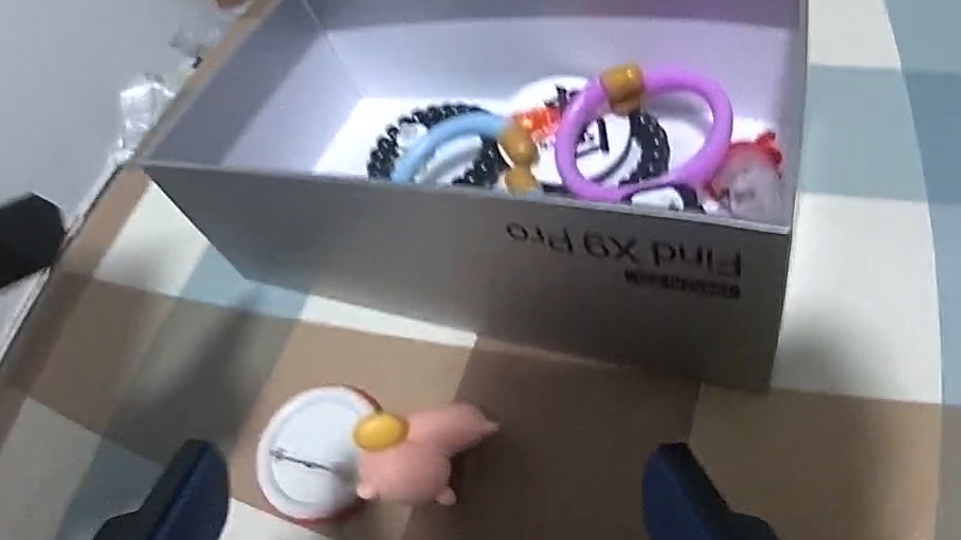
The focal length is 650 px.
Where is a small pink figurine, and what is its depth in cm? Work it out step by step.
Location: (422, 459)
Edges: (424, 412), (430, 500)
Apparent size = √((430 − 424)² + (500 − 412)²) = 88 px
Actual size ≈ 2.1 cm
Distance = focal length × actual size / apparent size = 650 × 2.1 / 88 = 15.5 cm
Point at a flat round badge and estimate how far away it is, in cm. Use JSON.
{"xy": [313, 467], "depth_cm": 17.4}
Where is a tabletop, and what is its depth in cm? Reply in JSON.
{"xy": [952, 493], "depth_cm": 10.9}
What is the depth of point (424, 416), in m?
0.152
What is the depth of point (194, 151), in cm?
20.5
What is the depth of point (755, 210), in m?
0.160
